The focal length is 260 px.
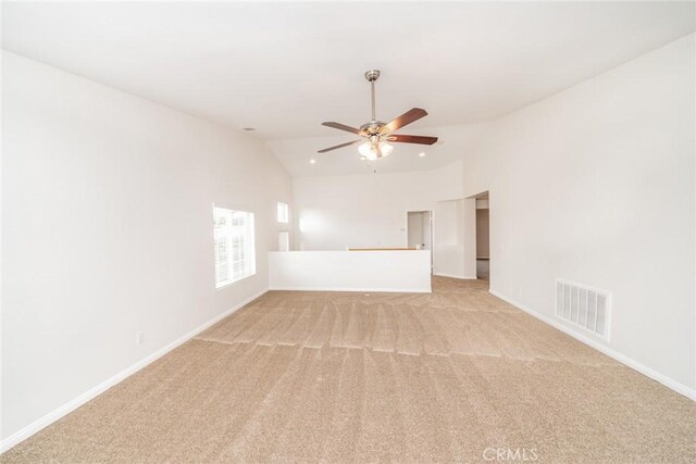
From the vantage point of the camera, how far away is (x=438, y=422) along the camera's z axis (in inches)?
76.2

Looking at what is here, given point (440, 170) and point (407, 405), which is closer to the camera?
point (407, 405)

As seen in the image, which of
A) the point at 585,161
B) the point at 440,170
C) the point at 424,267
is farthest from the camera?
the point at 440,170

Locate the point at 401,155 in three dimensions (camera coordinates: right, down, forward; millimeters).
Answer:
(1420, -2009, 6785)

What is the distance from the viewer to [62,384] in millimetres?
2139

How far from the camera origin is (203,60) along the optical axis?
2.29 m

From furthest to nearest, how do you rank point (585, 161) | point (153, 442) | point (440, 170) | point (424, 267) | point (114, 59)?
point (440, 170)
point (424, 267)
point (585, 161)
point (114, 59)
point (153, 442)

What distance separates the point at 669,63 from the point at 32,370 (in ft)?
19.3

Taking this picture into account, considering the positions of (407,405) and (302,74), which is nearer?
(407,405)

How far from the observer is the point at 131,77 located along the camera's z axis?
96.8 inches

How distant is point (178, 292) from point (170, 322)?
0.36 meters

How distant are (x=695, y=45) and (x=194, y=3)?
155 inches

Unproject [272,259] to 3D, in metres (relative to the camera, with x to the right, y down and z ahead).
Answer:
(-1.78, 0.64, 6.07)

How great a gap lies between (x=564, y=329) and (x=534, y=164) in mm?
2379

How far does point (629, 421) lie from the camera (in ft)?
6.29

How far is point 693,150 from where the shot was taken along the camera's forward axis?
7.04 feet

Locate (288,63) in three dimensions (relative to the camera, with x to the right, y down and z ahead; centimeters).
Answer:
(-56, -159, 242)

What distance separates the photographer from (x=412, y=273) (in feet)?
18.8

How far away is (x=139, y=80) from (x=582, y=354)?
17.9 feet

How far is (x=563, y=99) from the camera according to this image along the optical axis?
10.9ft

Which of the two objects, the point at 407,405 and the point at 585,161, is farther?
the point at 585,161

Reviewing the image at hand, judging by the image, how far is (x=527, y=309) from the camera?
4.14m

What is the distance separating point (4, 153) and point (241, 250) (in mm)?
3434
